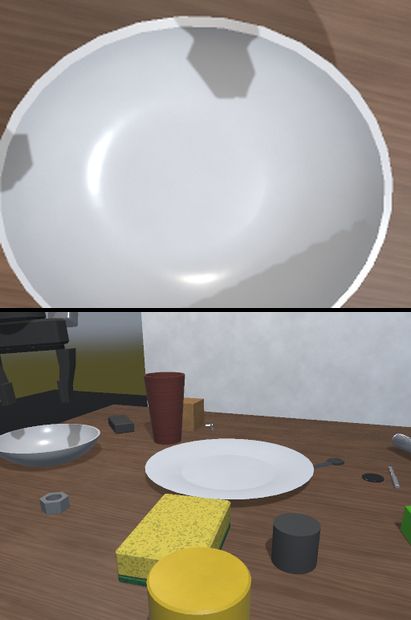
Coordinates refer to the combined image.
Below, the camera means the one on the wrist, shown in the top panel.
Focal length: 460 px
The bowl at [191, 190] has a depth from the camera of 202 mm.
From the lens, pixel [61, 252] is about 195 mm away.
Measured from the camera, pixel [6, 3] is 175 mm away.
Pixel [116, 110] is at a depth of 183 mm.
Pixel [77, 5] is at a depth of 176 mm.
Pixel [268, 165] has a depth from the camera of 198 mm.
The scene depth at pixel [97, 289] is 203 mm.
